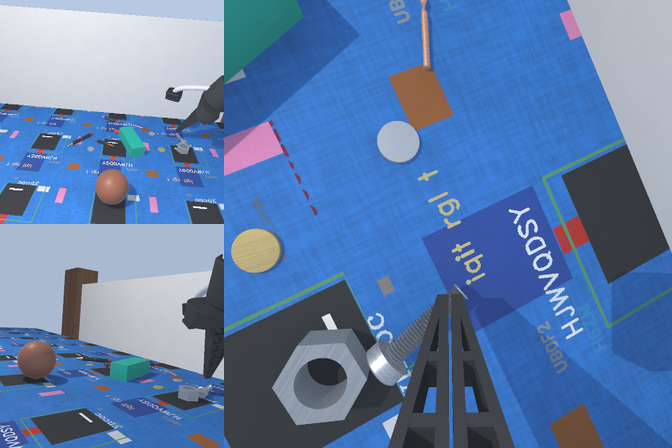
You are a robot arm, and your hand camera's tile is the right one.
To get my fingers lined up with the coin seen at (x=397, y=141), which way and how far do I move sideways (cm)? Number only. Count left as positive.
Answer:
2.5
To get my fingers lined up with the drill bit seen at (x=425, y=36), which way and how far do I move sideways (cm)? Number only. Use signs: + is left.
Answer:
1.2
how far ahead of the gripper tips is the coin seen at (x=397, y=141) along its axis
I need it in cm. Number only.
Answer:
5.5
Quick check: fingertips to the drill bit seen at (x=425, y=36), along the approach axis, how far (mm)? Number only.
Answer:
81
